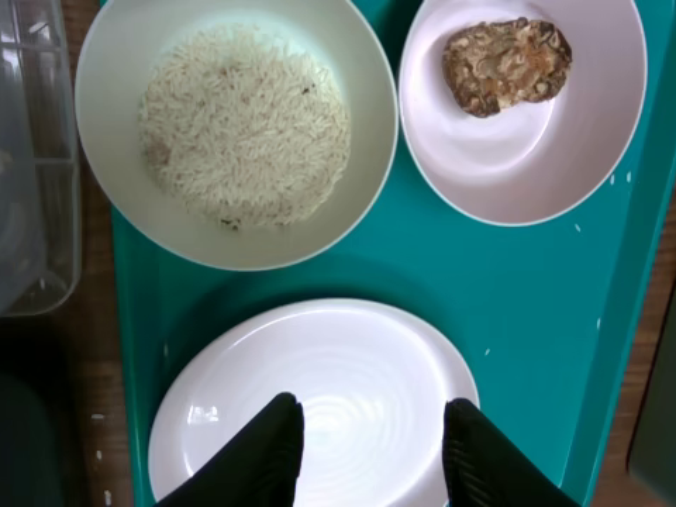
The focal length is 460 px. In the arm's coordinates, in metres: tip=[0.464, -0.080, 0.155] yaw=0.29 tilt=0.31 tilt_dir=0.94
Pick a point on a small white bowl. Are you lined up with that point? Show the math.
Small white bowl: at (140, 27)
Going straight down, the gripper lands at: (310, 267)
Gap right in the image ≈ -0.058 m
Gap up in the image ≈ 0.092 m
Image right, in the arm's axes = (cos(yaw), sin(yaw)) = (cos(0.29), sin(0.29)) = (0.958, 0.286)
Image up, in the arm's axes = (-sin(yaw), cos(yaw)) = (-0.286, 0.958)
Move = gap right × image right + gap up × image up = -0.058 × (0.958, 0.286) + 0.092 × (-0.286, 0.958) = (-0.082, 0.072) m
New position = tip + move = (0.464, -0.080) + (-0.082, 0.072) = (0.382, -0.008) m
Distance to move = √((-0.082)² + 0.072²) = 0.109 m
Lined up (within 0.02 m)? 0.109 ≥ 0.02, so no
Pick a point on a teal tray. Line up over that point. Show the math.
Teal tray: at (528, 290)
Going straight down, the gripper lands at: (310, 267)
Gap right in the image ≈ 0.139 m
Gap up in the image ≈ -0.039 m
Image right, in the arm's axes = (cos(yaw), sin(yaw)) = (cos(0.29), sin(0.29)) = (0.958, 0.286)
Image up, in the arm's axes = (-sin(yaw), cos(yaw)) = (-0.286, 0.958)
Move = gap right × image right + gap up × image up = 0.139 × (0.958, 0.286) + (-0.039) × (-0.286, 0.958) = (0.144, 0.002) m
New position = tip + move = (0.464, -0.080) + (0.144, 0.002) = (0.608, -0.078) m
Distance to move = √(0.144² + 0.002²) = 0.144 m
Lined up already (within 0.02 m)? 0.144 ≥ 0.02, so no
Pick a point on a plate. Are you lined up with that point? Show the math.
Plate: at (371, 368)
Going straight down, the gripper lands at: (310, 267)
Gap right in the image ≈ 0.037 m
Gap up in the image ≈ -0.078 m
Image right, in the arm's axes = (cos(yaw), sin(yaw)) = (cos(0.29), sin(0.29)) = (0.958, 0.286)
Image up, in the arm's axes = (-sin(yaw), cos(yaw)) = (-0.286, 0.958)
Move = gap right × image right + gap up × image up = 0.037 × (0.958, 0.286) + (-0.078) × (-0.286, 0.958) = (0.058, -0.064) m
New position = tip + move = (0.464, -0.080) + (0.058, -0.064) = (0.522, -0.144) m
Distance to move = √(0.058² + (-0.064)²) = 0.086 m
Lined up (within 0.02 m)? 0.086 ≥ 0.02, so no
